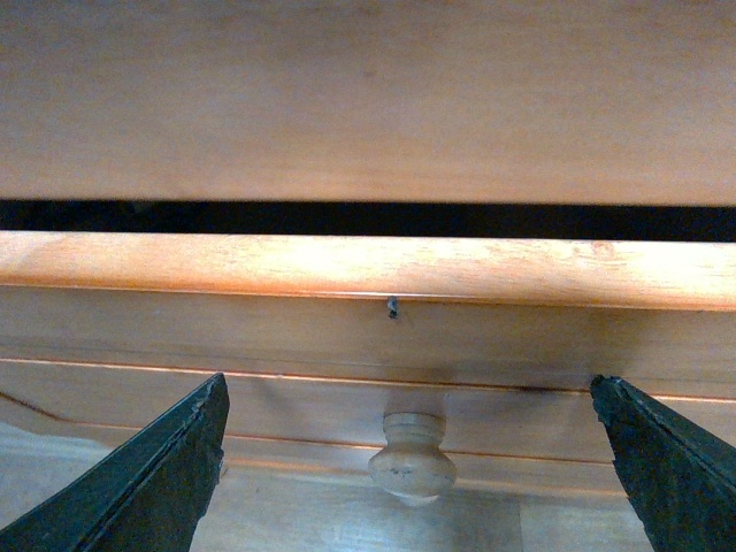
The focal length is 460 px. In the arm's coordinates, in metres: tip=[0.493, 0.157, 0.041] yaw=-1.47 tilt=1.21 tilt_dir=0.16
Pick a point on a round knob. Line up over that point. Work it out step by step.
Round knob: at (409, 468)
Spot straight below the gripper: (404, 384)
Error right in the picture ~ 0.000 m
Error up in the picture ~ -0.010 m
Picture right, in the arm's axes = (cos(yaw), sin(yaw)) = (cos(-1.47), sin(-1.47)) = (0.101, -0.995)
Picture up, in the arm's axes = (-sin(yaw), cos(yaw)) = (0.995, 0.101)
Move = error right * picture right + error up * picture up = 0.000 * (0.101, -0.995) + (-0.010) * (0.995, 0.101) = (-0.010, -0.001) m
New position = tip + move = (0.493, 0.157) + (-0.010, -0.001) = (0.483, 0.156) m
Length of the move = sqrt((-0.010)**2 + (-0.001)**2) = 0.010 m
Lined up already (within 0.02 m)? 0.010 < 0.02, so yes
